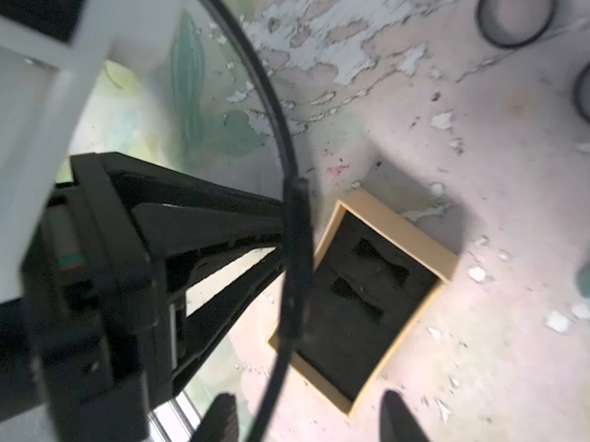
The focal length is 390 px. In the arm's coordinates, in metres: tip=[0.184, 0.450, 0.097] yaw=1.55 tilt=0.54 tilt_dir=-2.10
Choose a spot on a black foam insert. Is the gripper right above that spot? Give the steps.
Black foam insert: at (370, 285)
Where the gripper would land: (381, 286)
Gap right in the picture ≈ -0.004 m
Gap up in the picture ≈ -0.001 m
Picture right, in the arm's axes = (cos(yaw), sin(yaw)) = (cos(1.55), sin(1.55)) = (0.021, 1.000)
Picture up, in the arm's axes = (-sin(yaw), cos(yaw)) = (-1.000, 0.021)
Move = gap right × picture right + gap up × picture up = -0.004 × (0.021, 1.000) + (-0.001) × (-1.000, 0.021) = (0.001, -0.004) m
Goal = tip + move = (0.184, 0.450) + (0.001, -0.004) = (0.185, 0.446) m
Length of the move = √(0.001² + (-0.004)²) = 0.004 m
Lined up (within 0.02 m)? 0.004 < 0.02, so yes
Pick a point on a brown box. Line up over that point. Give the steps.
Brown box: at (409, 242)
Where the gripper would land: (381, 286)
Gap right in the picture ≈ 0.010 m
Gap up in the picture ≈ 0.019 m
Picture right, in the arm's axes = (cos(yaw), sin(yaw)) = (cos(1.55), sin(1.55)) = (0.021, 1.000)
Picture up, in the arm's axes = (-sin(yaw), cos(yaw)) = (-1.000, 0.021)
Move = gap right × picture right + gap up × picture up = 0.010 × (0.021, 1.000) + 0.019 × (-1.000, 0.021) = (-0.019, 0.010) m
Goal = tip + move = (0.184, 0.450) + (-0.019, 0.010) = (0.165, 0.460) m
Length of the move = √((-0.019)² + 0.010²) = 0.021 m
Lined up to begin with (within 0.02 m)? 0.021 ≥ 0.02, so no
